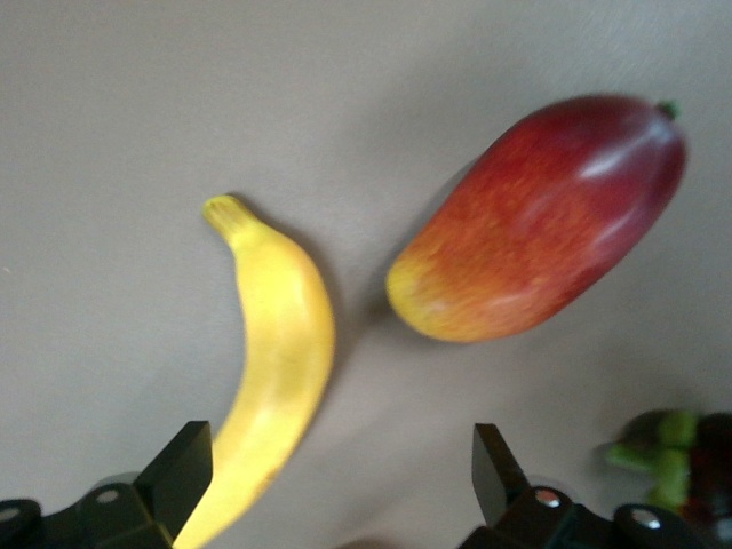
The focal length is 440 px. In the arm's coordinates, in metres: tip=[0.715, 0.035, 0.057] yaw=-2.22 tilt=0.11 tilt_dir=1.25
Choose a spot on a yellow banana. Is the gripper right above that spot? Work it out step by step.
Yellow banana: pixel (286, 303)
Going straight down, the gripper lands at: (362, 387)
Error right in the image ≈ -0.027 m
Error up in the image ≈ 0.049 m
Image right, in the arm's axes = (cos(yaw), sin(yaw)) = (cos(-2.22), sin(-2.22)) = (-0.605, -0.797)
Image up, in the arm's axes = (-sin(yaw), cos(yaw)) = (0.797, -0.605)
Move = error right * image right + error up * image up = -0.027 * (-0.605, -0.797) + 0.049 * (0.797, -0.605) = (0.055, -0.008) m
Target = tip + move = (0.715, 0.035) + (0.055, -0.008) = (0.770, 0.027) m
Distance to move = sqrt(0.055^2 + (-0.008)^2) = 0.056 m
Lined up (within 0.02 m)? 0.056 >= 0.02, so no
